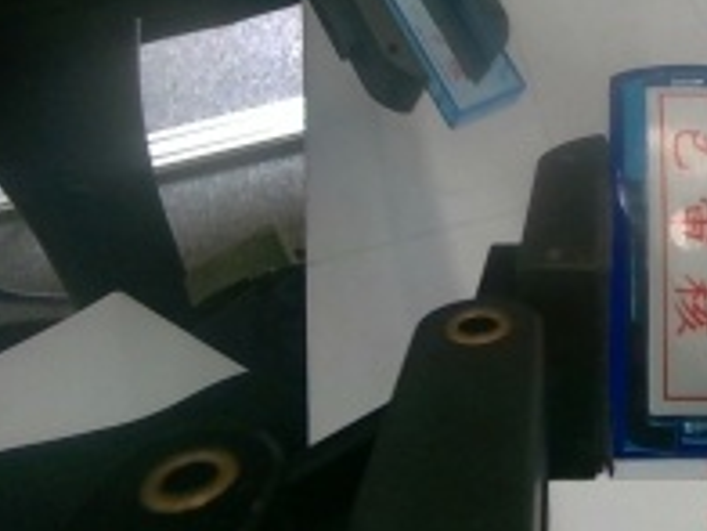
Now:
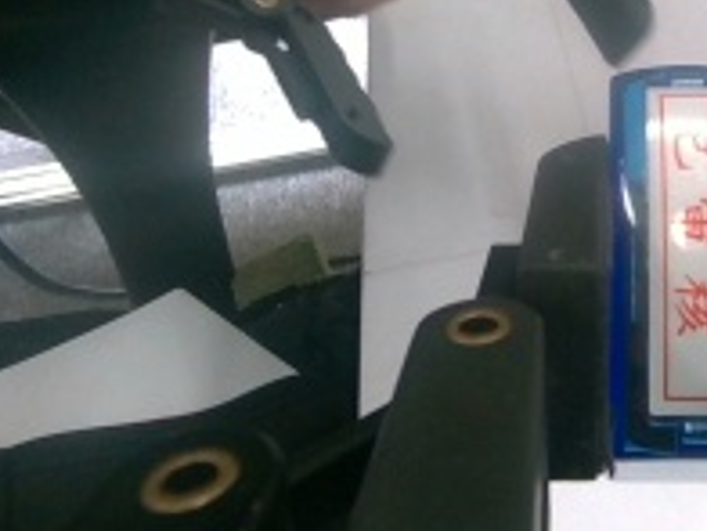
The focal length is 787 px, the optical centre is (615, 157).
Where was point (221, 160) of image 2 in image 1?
[177, 155]
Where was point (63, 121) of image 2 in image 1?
out of view
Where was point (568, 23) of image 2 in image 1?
out of view
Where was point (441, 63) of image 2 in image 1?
hidden
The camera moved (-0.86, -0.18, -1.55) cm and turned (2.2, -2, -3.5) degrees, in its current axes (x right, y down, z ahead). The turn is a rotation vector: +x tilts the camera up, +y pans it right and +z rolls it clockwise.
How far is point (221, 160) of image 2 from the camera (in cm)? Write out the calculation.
In image 1: (177, 155)
Lens distortion: small
With the camera's turn undone = (177, 155) rotated by (-2.2, 2, 3.5) degrees = (212, 160)
Shift in x = 212 − 221 = -9 px, too small to triangulate
Estimated depth ≈ 134.2 cm
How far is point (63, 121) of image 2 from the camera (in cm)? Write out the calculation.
In image 1: out of view, so can't triangulate
Estimated depth ≈ 41.0 cm
